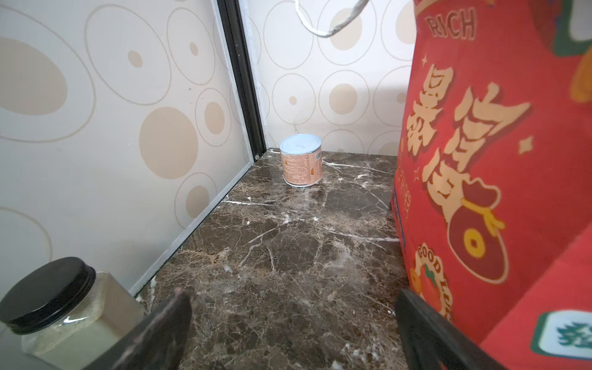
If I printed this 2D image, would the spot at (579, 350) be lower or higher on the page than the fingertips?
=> In the 2D image, the spot at (579, 350) appears lower than the fingertips.
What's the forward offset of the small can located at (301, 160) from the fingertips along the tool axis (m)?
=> The small can located at (301, 160): 0.262 meters.
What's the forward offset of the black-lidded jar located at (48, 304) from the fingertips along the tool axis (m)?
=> The black-lidded jar located at (48, 304): 0.021 meters.
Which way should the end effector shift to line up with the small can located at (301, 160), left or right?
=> Going by the photo, right.
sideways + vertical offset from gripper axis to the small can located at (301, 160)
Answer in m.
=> The sideways and vertical offset from the gripper's axis to the small can located at (301, 160) is 0.016 meters to the right and 0.033 meters down.
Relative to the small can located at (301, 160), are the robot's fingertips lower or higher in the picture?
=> The robot's fingertips are lower in the picture.
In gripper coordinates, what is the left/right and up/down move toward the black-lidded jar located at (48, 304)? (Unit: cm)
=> You'd move 14.7 centimeters to the left and 2.8 centimeters down.
